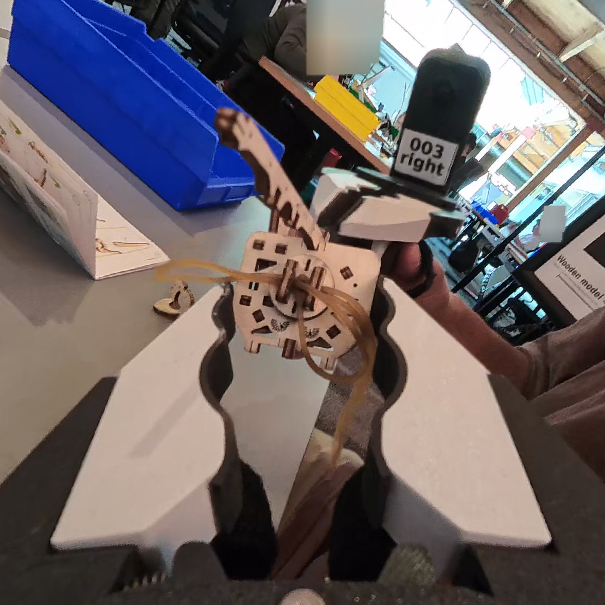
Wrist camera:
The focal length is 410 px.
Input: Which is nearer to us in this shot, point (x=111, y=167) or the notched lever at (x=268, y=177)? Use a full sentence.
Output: Between point (x=111, y=167) and the notched lever at (x=268, y=177), the one that comes first in depth is the notched lever at (x=268, y=177).
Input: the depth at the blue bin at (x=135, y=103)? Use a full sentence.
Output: The range from the camera to the blue bin at (x=135, y=103) is 466 mm.
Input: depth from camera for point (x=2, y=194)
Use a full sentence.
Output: From the lens, point (x=2, y=194) is about 336 mm away.
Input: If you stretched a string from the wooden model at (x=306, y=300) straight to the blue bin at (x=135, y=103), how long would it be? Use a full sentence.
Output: The 3D distance between the wooden model at (x=306, y=300) and the blue bin at (x=135, y=103) comes to 439 mm.
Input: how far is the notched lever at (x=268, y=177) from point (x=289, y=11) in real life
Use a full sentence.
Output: The Euclidean distance from point (x=289, y=11) to the notched lever at (x=268, y=177) measures 2071 mm.
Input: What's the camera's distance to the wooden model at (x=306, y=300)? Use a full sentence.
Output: The wooden model at (x=306, y=300) lies at roughly 129 mm from the camera.
